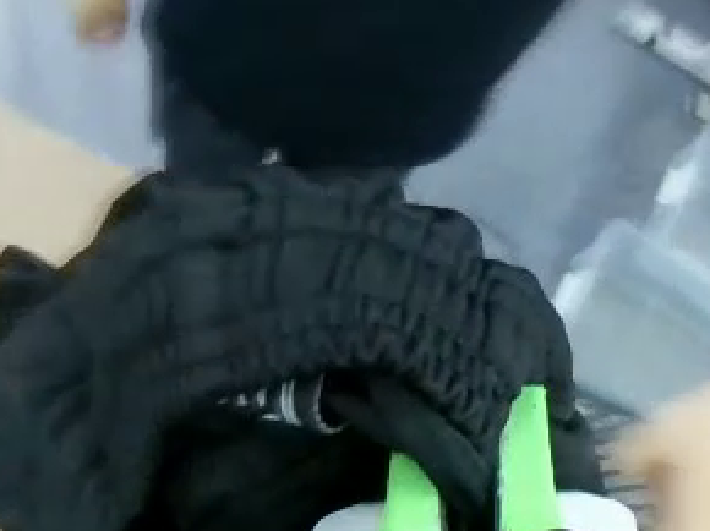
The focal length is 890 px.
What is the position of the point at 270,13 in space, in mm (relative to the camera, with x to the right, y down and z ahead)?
(-71, -198, 687)

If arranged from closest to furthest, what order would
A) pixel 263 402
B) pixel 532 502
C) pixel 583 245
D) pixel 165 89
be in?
pixel 532 502 < pixel 263 402 < pixel 165 89 < pixel 583 245

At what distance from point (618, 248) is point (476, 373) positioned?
64.98 inches

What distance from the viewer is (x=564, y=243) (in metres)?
1.831

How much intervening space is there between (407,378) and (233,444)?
0.038 m

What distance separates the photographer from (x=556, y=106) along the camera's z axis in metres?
1.922

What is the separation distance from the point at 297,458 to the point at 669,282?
1.719 m

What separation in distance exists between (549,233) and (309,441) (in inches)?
68.32

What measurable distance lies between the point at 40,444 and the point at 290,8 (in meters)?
0.568

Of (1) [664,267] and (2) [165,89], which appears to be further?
(1) [664,267]

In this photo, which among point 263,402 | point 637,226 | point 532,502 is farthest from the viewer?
point 637,226

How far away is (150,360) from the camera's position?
135 millimetres

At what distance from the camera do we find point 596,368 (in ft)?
5.499

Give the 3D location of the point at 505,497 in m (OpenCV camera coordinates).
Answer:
(0.019, 0.031, 0.113)

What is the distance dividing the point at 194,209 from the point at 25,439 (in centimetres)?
5.1

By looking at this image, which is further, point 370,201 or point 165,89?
point 165,89

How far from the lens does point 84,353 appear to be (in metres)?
0.145

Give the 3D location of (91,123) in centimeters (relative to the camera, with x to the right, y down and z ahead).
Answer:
(-50.8, -26.3, 164.3)

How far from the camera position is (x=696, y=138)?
2008 millimetres

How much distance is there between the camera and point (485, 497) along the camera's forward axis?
0.120 meters

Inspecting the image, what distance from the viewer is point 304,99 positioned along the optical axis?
0.791 metres

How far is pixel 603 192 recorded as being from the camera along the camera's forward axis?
1893 mm

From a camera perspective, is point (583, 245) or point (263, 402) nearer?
point (263, 402)
